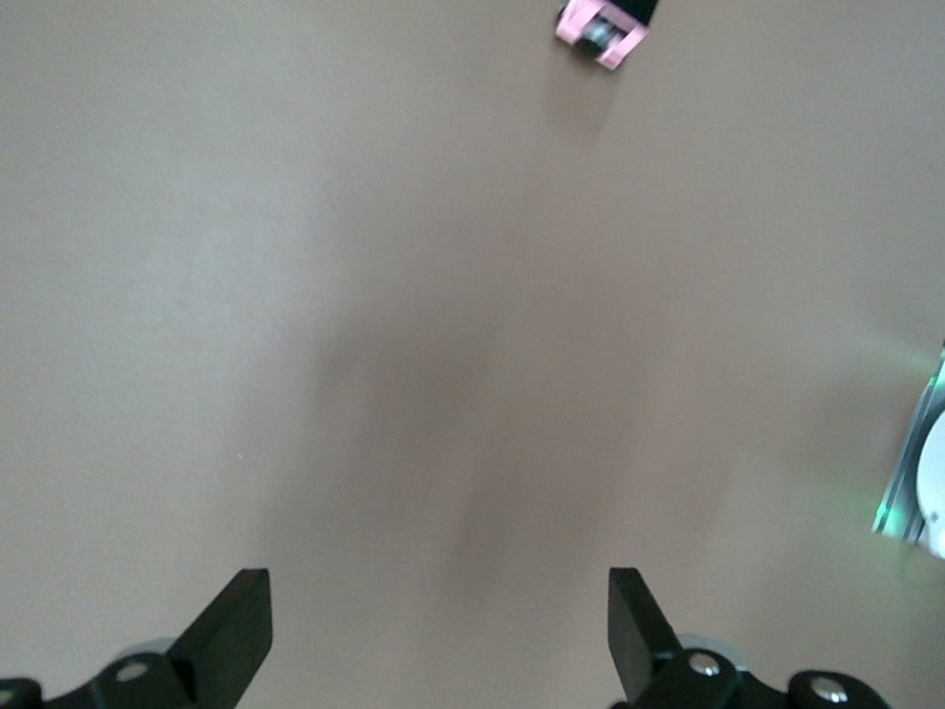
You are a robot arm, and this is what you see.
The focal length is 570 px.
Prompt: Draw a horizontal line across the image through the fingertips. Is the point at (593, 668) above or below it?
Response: Below

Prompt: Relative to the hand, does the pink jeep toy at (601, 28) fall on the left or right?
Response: Right

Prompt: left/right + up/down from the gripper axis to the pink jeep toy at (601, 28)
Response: Right: 9.2 cm, up: 26.1 cm

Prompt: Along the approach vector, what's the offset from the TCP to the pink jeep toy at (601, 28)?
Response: 23.3 cm

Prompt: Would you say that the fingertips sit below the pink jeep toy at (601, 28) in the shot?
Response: Yes

